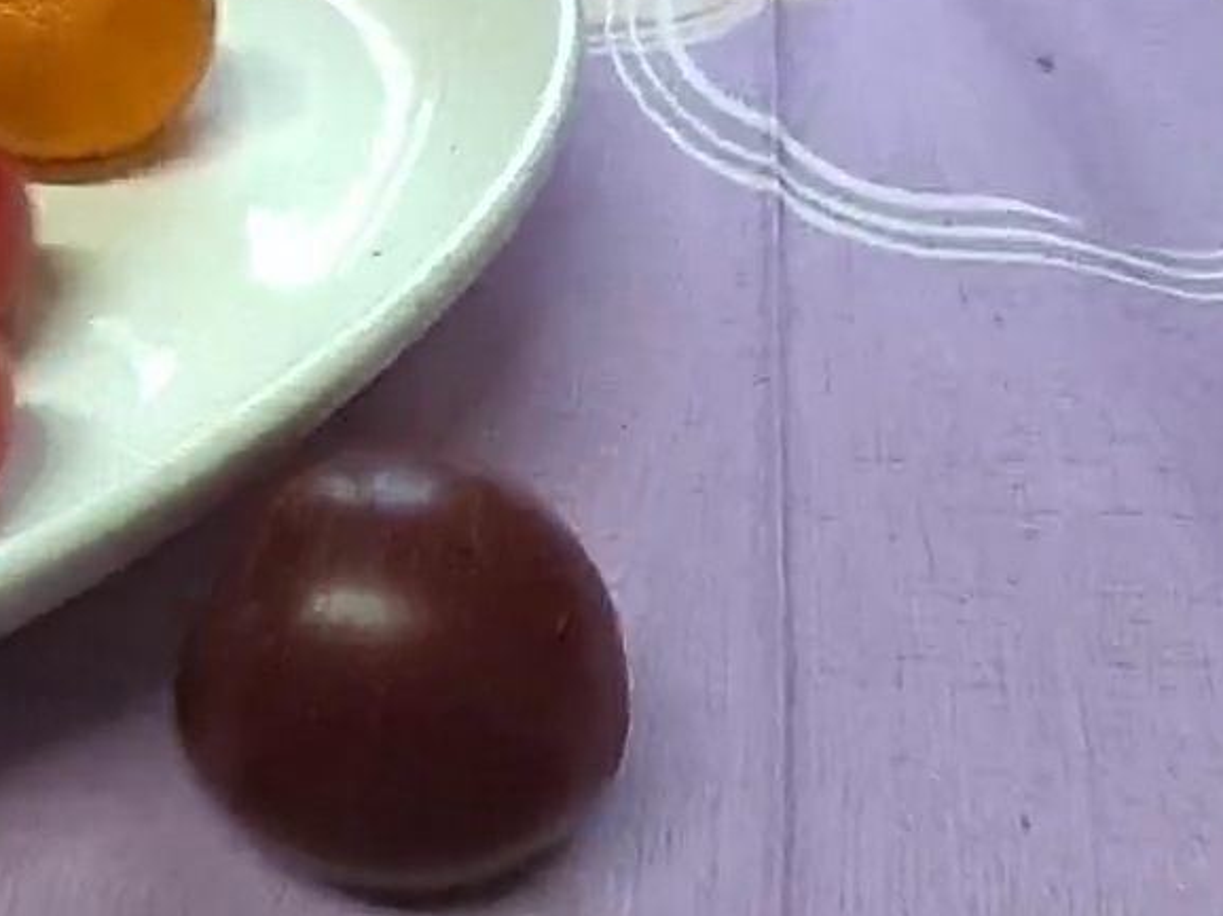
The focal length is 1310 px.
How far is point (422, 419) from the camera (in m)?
0.16
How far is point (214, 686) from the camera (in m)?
0.11
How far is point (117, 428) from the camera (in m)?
0.15
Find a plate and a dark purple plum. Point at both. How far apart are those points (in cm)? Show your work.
Plate: pixel (403, 81), depth ≈ 18.8 cm
Dark purple plum: pixel (403, 675), depth ≈ 10.6 cm
Gap across the image ≈ 8.8 cm
Depth gap = 18.8 - 10.6 = 8.2 cm
Distance = √(gap across the image² + depth gap²) = √(8.8² + 8.2²) = 12.0 cm
